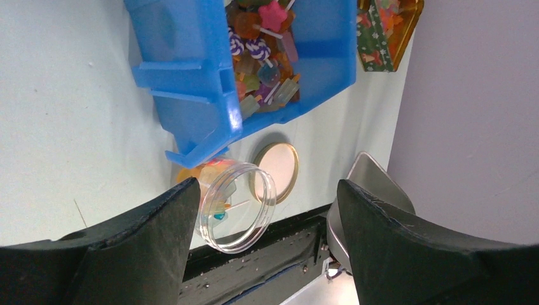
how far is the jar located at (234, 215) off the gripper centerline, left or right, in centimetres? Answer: Left 4.1 centimetres.
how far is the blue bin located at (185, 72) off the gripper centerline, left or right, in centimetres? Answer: Left 4.7 centimetres.
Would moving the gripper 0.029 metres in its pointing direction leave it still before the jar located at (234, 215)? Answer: Yes.
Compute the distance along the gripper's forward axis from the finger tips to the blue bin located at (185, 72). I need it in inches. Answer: 2.2 inches.
